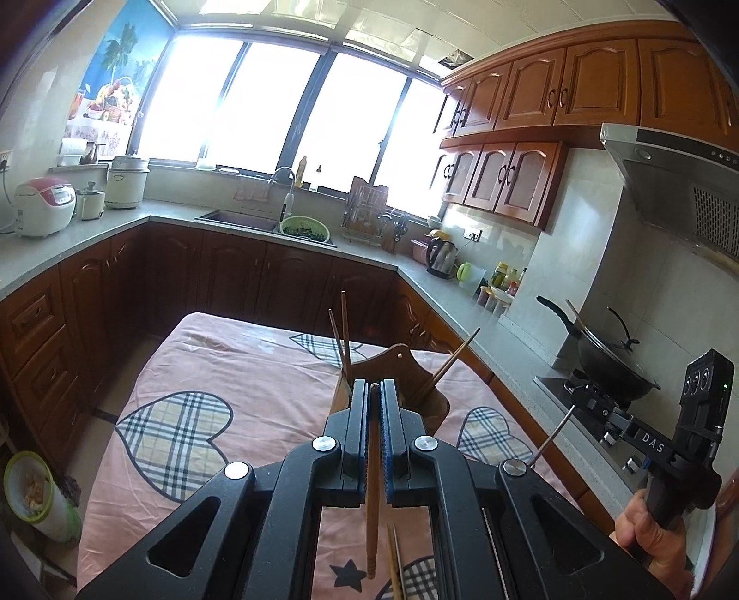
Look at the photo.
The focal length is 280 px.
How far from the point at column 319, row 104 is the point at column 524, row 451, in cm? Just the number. 232.2
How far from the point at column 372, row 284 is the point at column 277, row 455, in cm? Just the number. 129.1
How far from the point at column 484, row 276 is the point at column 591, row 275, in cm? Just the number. 88.0
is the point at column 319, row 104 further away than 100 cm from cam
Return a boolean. True
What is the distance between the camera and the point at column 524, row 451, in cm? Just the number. 50.6
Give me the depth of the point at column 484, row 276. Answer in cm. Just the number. 166.1
